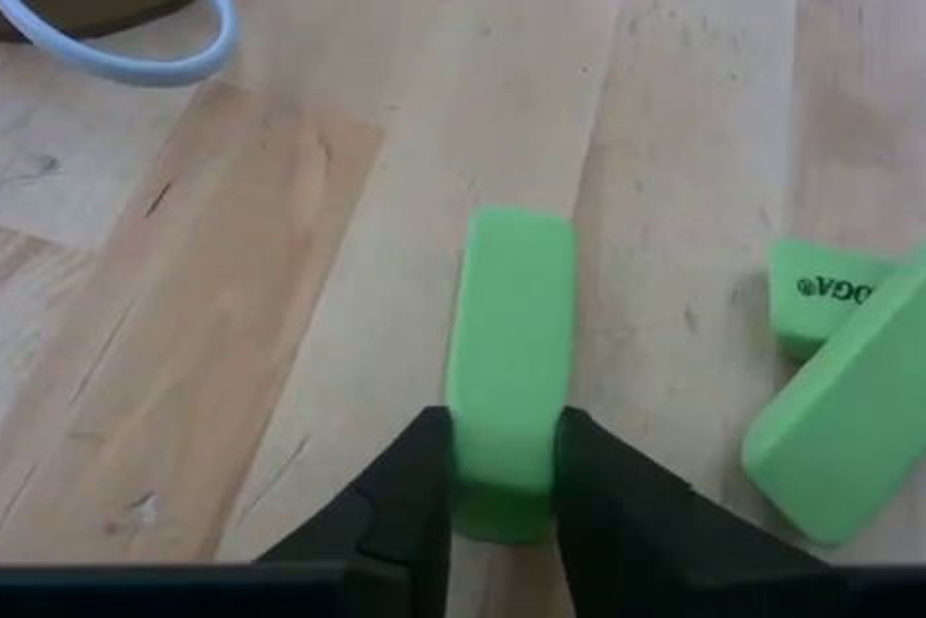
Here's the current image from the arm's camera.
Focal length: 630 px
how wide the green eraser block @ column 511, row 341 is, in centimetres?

Around 2.0 cm across.

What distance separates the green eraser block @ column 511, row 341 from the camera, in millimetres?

108 mm, roughly.

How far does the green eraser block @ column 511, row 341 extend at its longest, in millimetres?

Estimated 59 mm.

